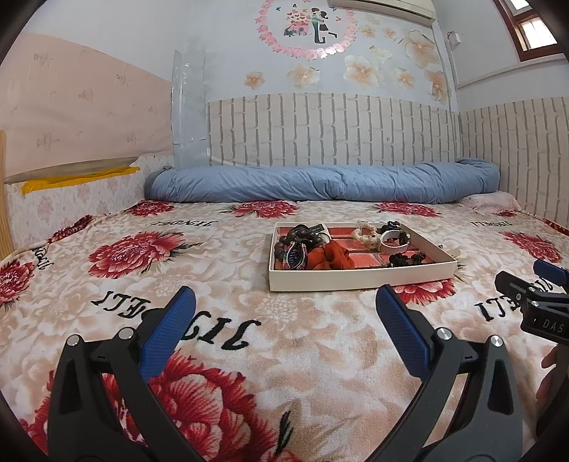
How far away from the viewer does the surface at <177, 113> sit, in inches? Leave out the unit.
48.6
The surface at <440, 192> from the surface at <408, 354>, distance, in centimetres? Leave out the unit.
109.6
